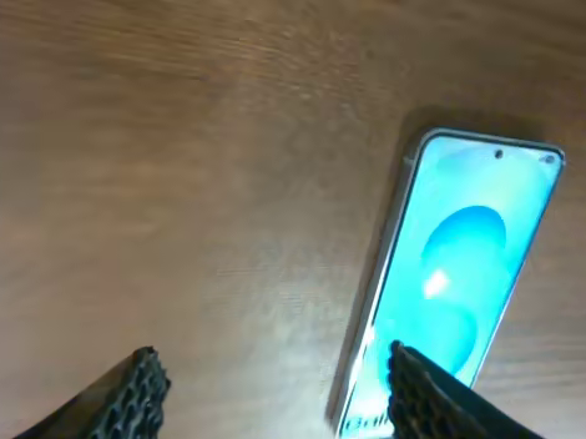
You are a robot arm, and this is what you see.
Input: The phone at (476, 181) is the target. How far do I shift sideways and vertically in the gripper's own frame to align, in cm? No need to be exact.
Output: The alignment correction needed for the phone at (476, 181) in the tool frame is 7 centimeters to the right and 2 centimeters up.
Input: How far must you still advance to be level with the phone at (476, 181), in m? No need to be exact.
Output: Counting only the direction the gripper points, the phone at (476, 181) is ahead of the jaw tips by 0.07 meters.
